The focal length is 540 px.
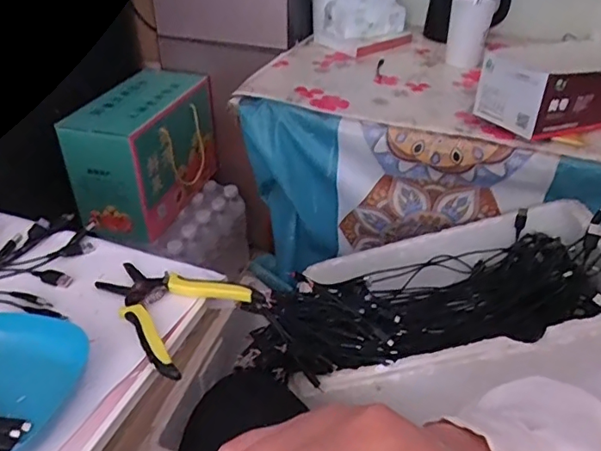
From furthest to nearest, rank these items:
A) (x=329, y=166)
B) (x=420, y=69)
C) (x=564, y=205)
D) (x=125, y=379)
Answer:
(x=420, y=69) → (x=329, y=166) → (x=564, y=205) → (x=125, y=379)

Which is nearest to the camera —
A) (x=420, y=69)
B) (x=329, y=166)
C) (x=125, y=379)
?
(x=125, y=379)

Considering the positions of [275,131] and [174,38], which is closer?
[275,131]

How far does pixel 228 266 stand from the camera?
1.139 meters

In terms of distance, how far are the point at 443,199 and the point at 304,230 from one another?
0.238m

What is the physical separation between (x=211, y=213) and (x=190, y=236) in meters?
0.083

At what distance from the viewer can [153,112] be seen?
1.009 meters

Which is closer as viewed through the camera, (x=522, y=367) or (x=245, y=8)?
(x=522, y=367)

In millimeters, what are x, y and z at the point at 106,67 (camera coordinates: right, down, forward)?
(-456, -371, 1262)

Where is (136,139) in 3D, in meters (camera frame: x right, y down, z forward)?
(-0.294, -0.155, 0.963)

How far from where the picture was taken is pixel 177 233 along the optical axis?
113.6 centimetres

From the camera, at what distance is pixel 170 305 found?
52.5cm

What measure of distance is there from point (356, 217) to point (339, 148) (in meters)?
0.152

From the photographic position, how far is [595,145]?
775 millimetres

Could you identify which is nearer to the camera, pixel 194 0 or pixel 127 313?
pixel 127 313

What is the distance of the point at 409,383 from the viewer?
62.3 cm

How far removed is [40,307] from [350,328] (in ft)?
1.119

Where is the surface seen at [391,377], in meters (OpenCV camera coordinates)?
(0.106, 0.178, 0.627)

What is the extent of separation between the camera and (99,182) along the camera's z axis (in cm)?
100.2

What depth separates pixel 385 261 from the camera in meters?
0.836

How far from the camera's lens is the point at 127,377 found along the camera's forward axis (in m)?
0.451

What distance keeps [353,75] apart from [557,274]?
468 mm

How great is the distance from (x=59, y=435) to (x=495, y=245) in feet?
2.042
